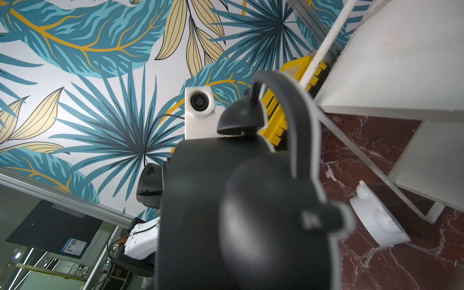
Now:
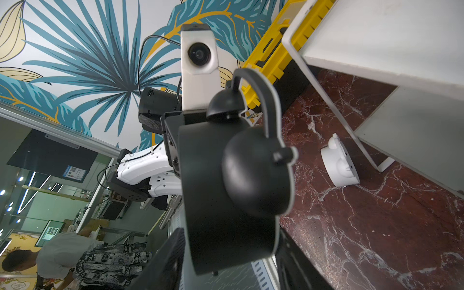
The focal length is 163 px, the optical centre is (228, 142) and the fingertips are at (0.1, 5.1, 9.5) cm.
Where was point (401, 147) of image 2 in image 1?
[450, 191]
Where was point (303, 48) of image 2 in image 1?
[318, 97]
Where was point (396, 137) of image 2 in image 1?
[441, 179]
